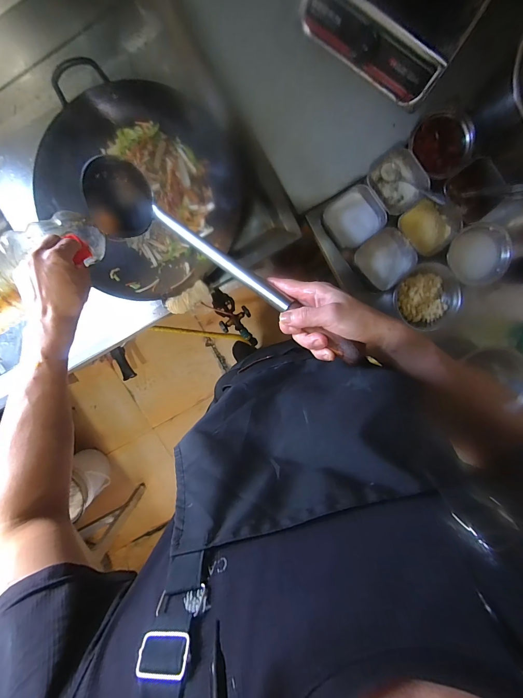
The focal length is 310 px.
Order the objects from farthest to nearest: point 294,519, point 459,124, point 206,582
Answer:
1. point 459,124
2. point 294,519
3. point 206,582

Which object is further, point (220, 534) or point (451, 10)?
point (451, 10)

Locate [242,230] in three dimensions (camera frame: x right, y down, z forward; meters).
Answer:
(-0.044, -0.269, 0.696)

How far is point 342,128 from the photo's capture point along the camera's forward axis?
0.663m

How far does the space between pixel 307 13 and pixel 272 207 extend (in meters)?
0.345

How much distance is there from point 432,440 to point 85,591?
330mm

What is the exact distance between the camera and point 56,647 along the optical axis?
8.65 inches

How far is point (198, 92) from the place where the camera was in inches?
25.12

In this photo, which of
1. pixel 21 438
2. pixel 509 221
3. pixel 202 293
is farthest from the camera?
pixel 509 221

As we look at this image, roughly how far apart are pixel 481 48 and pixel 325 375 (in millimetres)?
852

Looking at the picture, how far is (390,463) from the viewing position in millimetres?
258

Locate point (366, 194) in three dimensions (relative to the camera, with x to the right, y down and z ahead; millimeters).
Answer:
(222, -327, 646)

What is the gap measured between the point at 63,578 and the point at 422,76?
924 millimetres

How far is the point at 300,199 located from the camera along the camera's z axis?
679 mm

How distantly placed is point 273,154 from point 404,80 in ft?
0.934

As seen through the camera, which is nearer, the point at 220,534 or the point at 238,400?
the point at 220,534

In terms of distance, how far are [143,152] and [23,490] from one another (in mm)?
646

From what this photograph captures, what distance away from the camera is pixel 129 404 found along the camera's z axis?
167.1cm

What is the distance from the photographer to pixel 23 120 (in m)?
0.692

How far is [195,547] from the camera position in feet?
0.787

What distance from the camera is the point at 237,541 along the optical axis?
237 mm

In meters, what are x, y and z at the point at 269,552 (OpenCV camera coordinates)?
(0.006, 0.148, 0.222)

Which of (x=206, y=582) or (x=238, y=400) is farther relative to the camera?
(x=238, y=400)
